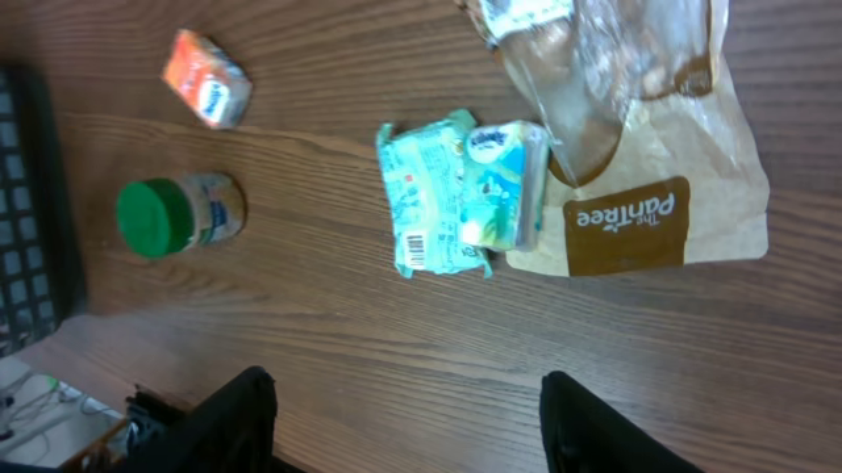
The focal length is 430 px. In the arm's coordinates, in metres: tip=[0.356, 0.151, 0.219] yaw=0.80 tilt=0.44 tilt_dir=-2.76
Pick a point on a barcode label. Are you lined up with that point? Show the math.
Barcode label: at (413, 238)
Where the gripper would land: (539, 224)
Offset right in the picture ≈ -0.094 m
Offset up in the picture ≈ -0.025 m
Picture right, in the arm's axes = (cos(yaw), sin(yaw)) = (cos(0.80), sin(0.80)) = (0.697, 0.717)
Picture up, in the arm's axes = (-sin(yaw), cos(yaw)) = (-0.717, 0.697)
Move = offset right × picture right + offset up × picture up = -0.094 × (0.697, 0.717) + (-0.025) × (-0.717, 0.697) = (-0.048, -0.085) m
Goal = tip + move = (0.356, 0.151) + (-0.048, -0.085) = (0.308, 0.066) m
Distance to move = √((-0.048)² + (-0.085)²) = 0.098 m
Lined up (within 0.02 m)? 0.098 ≥ 0.02, so no
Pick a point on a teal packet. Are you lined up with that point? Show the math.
Teal packet: at (422, 159)
Where the gripper would land: (539, 224)
Offset right in the picture ≈ -0.083 m
Offset up in the picture ≈ 0.035 m
Picture right, in the arm's axes = (cos(yaw), sin(yaw)) = (cos(0.80), sin(0.80)) = (0.697, 0.717)
Picture up, in the arm's axes = (-sin(yaw), cos(yaw)) = (-0.717, 0.697)
Move = offset right × picture right + offset up × picture up = -0.083 × (0.697, 0.717) + 0.035 × (-0.717, 0.697) = (-0.083, -0.035) m
Goal = tip + move = (0.356, 0.151) + (-0.083, -0.035) = (0.273, 0.116) m
Distance to move = √((-0.083)² + (-0.035)²) = 0.090 m
Lined up (within 0.02 m)? 0.090 ≥ 0.02, so no
